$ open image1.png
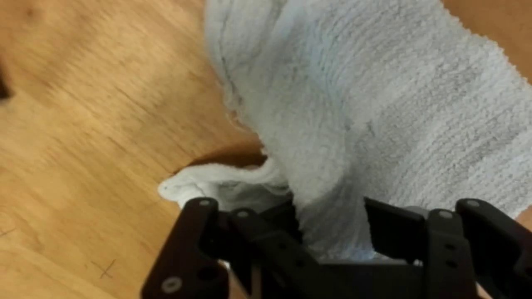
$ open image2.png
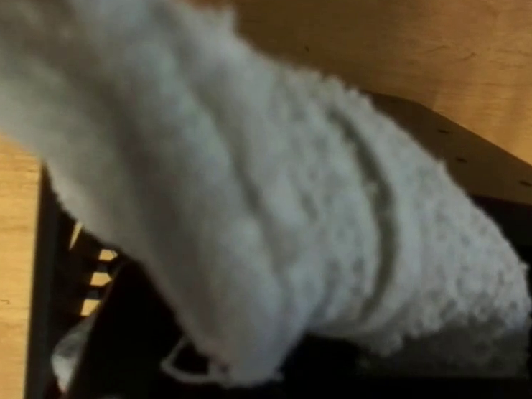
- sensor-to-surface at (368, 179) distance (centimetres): 9.2
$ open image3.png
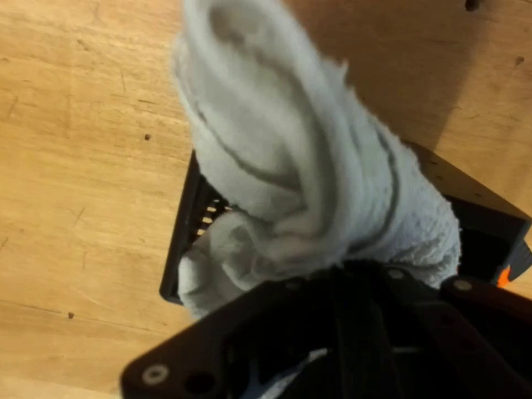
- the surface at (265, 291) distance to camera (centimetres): 11.6
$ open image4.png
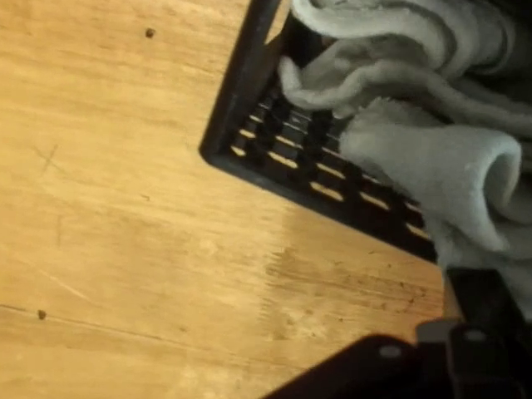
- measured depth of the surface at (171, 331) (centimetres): 35.5
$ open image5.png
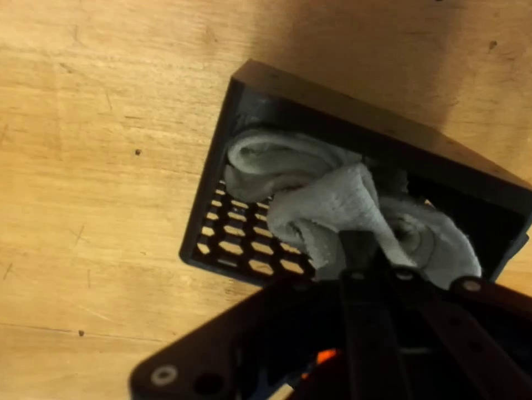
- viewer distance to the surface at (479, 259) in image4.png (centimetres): 15.7
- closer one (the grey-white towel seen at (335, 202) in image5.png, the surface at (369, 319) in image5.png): surface at (369, 319) in image5.png
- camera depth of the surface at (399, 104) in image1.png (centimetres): 15.1
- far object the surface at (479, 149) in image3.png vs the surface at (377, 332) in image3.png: surface at (479, 149) in image3.png
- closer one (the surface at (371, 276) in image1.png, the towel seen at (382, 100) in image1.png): surface at (371, 276) in image1.png
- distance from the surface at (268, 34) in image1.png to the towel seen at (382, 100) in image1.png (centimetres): 6.4
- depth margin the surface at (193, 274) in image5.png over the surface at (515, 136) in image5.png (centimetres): 4.8
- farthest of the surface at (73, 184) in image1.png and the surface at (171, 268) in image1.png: surface at (73, 184) in image1.png
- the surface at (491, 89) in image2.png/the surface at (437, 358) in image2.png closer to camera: surface at (437, 358) in image2.png
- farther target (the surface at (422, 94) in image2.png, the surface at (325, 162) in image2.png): surface at (422, 94) in image2.png
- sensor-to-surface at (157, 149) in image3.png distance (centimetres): 28.9
